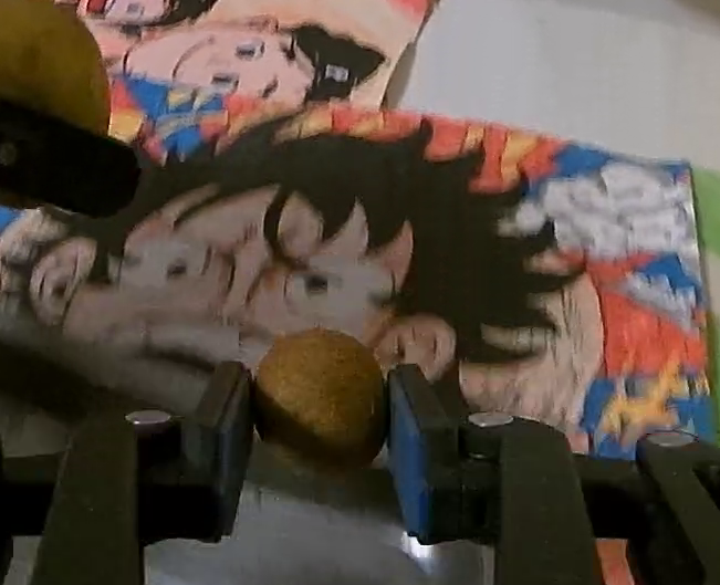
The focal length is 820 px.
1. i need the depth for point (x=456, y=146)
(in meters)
0.307 m
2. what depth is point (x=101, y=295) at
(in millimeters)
253 mm
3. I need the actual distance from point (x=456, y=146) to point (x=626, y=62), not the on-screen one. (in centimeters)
12.5 cm
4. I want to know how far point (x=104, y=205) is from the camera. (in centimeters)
17.7 cm
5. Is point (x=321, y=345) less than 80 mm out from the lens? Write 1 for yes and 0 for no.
0
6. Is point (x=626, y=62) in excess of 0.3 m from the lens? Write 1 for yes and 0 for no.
1
